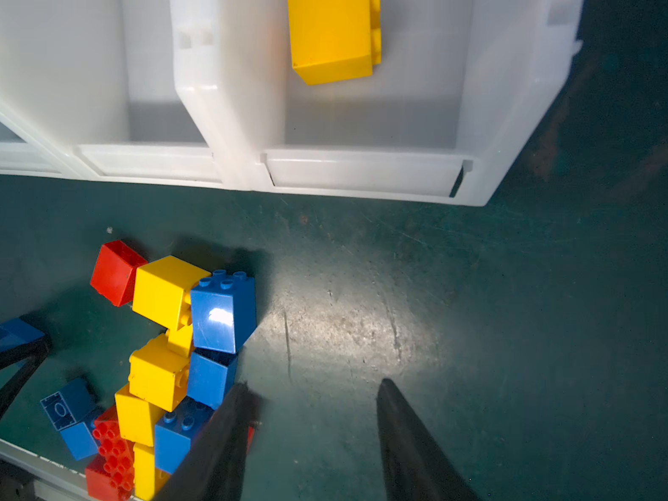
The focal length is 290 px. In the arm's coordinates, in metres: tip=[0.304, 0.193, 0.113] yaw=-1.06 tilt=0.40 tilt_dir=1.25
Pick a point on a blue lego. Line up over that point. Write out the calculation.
Blue lego: at (224, 306)
Where the gripper would land: (345, 290)
Offset right in the picture ~ -0.073 m
Offset up in the picture ~ -0.005 m
Picture right, in the arm's axes = (cos(yaw), sin(yaw)) = (cos(-1.06), sin(-1.06)) = (0.489, -0.872)
Picture up, in the arm's axes = (-sin(yaw), cos(yaw)) = (0.872, 0.489)
Move = offset right * picture right + offset up * picture up = -0.073 * (0.489, -0.872) + (-0.005) * (0.872, 0.489) = (-0.040, 0.061) m
Goal = tip + move = (0.304, 0.193) + (-0.040, 0.061) = (0.264, 0.254) m
Length of the move = sqrt((-0.040)**2 + 0.061**2) = 0.073 m
Lined up to begin with (within 0.02 m)? 0.073 >= 0.02, so no
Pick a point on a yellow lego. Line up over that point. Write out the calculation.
Yellow lego: at (335, 29)
Where the gripper would land: (345, 290)
Offset right in the picture ~ -0.002 m
Offset up in the picture ~ 0.133 m
Picture right, in the arm's axes = (cos(yaw), sin(yaw)) = (cos(-1.06), sin(-1.06)) = (0.489, -0.872)
Picture up, in the arm's axes = (-sin(yaw), cos(yaw)) = (0.872, 0.489)
Move = offset right * picture right + offset up * picture up = -0.002 * (0.489, -0.872) + 0.133 * (0.872, 0.489) = (0.115, 0.067) m
Goal = tip + move = (0.304, 0.193) + (0.115, 0.067) = (0.419, 0.260) m
Length of the move = sqrt(0.115**2 + 0.067**2) = 0.133 m
Lined up to begin with (within 0.02 m)? 0.133 >= 0.02, so no
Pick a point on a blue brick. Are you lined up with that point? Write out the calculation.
Blue brick: at (69, 405)
Where the gripper would land: (345, 290)
Offset right in the picture ~ -0.246 m
Offset up in the picture ~ -0.118 m
Picture right, in the arm's axes = (cos(yaw), sin(yaw)) = (cos(-1.06), sin(-1.06)) = (0.489, -0.872)
Picture up, in the arm's axes = (-sin(yaw), cos(yaw)) = (0.872, 0.489)
Move = offset right * picture right + offset up * picture up = -0.246 * (0.489, -0.872) + (-0.118) * (0.872, 0.489) = (-0.223, 0.157) m
Goal = tip + move = (0.304, 0.193) + (-0.223, 0.157) = (0.081, 0.350) m
Length of the move = sqrt((-0.223)**2 + 0.157**2) = 0.273 m
Lined up (within 0.02 m)? 0.273 >= 0.02, so no
